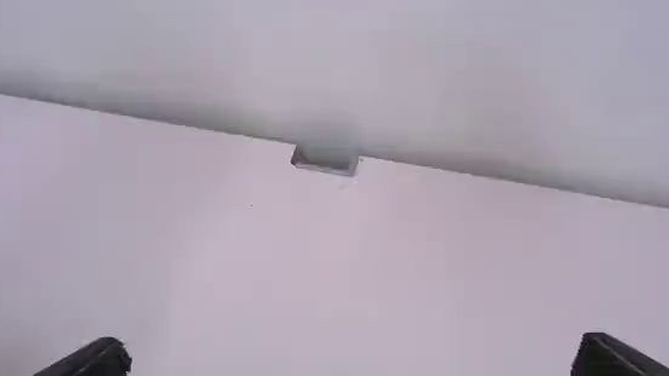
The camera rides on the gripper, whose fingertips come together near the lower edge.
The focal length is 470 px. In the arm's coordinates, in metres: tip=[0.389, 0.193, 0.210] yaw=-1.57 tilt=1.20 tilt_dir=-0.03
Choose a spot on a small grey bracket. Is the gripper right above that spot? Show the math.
Small grey bracket: at (325, 159)
Going straight down, the gripper lands: below the image
Gap right in the image ~ -0.013 m
Gap up in the image ~ 0.320 m
Image right, in the arm's axes = (cos(yaw), sin(yaw)) = (cos(-1.57), sin(-1.57)) = (0.001, -1.000)
Image up, in the arm's axes = (-sin(yaw), cos(yaw)) = (1.000, 0.001)
Move = gap right * image right + gap up * image up = -0.013 * (0.001, -1.000) + 0.320 * (1.000, 0.001) = (0.320, 0.013) m
Goal = tip + move = (0.389, 0.193) + (0.320, 0.013) = (0.709, 0.206) m
Distance to move = sqrt(0.320**2 + 0.013**2) = 0.320 m
Lined up (within 0.02 m)? 0.320 >= 0.02, so no
